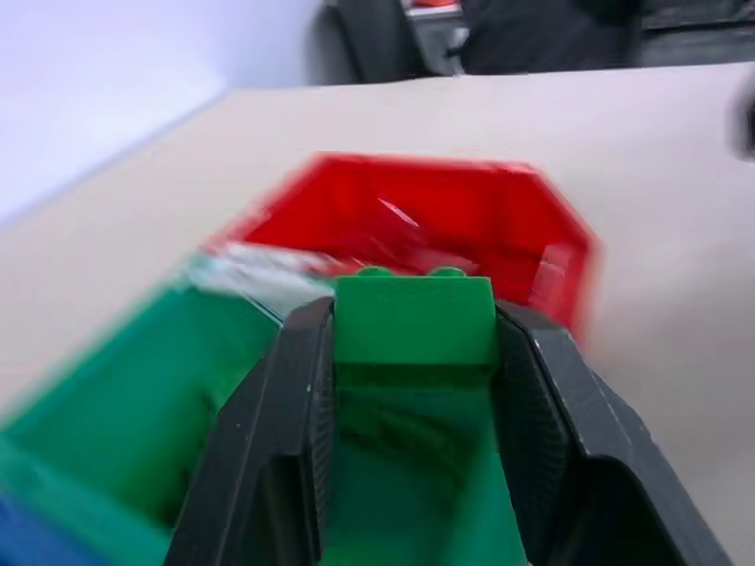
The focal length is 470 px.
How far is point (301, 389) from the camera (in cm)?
6.6
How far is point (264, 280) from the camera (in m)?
0.219
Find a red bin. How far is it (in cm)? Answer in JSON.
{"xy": [488, 218], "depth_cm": 28.4}
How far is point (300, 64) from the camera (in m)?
0.857
